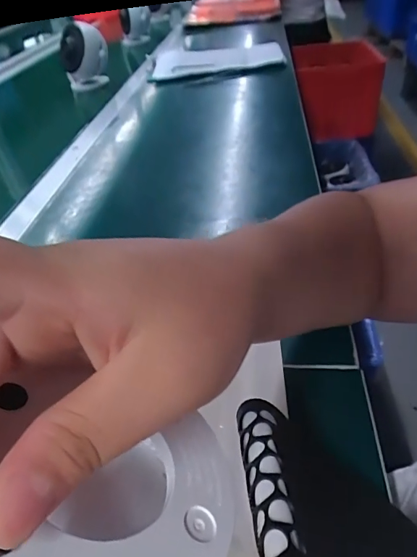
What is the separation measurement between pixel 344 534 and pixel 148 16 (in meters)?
1.374

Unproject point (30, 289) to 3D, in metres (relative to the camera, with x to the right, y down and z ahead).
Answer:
(-0.042, 0.002, 0.099)

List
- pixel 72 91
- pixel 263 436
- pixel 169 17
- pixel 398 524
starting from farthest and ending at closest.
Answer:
pixel 169 17
pixel 72 91
pixel 398 524
pixel 263 436

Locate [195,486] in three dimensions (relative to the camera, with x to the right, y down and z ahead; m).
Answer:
(-0.004, 0.069, 0.139)

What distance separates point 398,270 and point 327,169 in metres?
1.631

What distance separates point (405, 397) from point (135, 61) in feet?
4.166

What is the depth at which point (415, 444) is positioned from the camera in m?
0.979

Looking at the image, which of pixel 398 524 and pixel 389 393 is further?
pixel 389 393

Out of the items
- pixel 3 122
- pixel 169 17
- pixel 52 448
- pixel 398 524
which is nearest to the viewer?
pixel 52 448

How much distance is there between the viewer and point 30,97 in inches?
41.02

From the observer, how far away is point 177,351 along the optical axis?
0.368 feet

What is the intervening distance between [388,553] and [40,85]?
1113mm

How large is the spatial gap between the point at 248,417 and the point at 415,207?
17.2 cm

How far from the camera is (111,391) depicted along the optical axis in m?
0.106

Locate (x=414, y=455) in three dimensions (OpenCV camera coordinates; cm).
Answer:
(48.3, 41.5, 97.6)

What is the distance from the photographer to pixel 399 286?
0.871 feet

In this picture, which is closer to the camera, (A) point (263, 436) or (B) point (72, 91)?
(A) point (263, 436)

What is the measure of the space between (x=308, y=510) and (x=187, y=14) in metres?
1.922

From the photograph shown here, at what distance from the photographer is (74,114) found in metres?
1.024

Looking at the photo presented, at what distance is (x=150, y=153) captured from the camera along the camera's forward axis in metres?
0.607

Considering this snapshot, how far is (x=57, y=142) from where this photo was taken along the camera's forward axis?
1.117 metres

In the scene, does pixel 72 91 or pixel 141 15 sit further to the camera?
pixel 141 15

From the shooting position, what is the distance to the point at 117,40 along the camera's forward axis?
4.315 feet
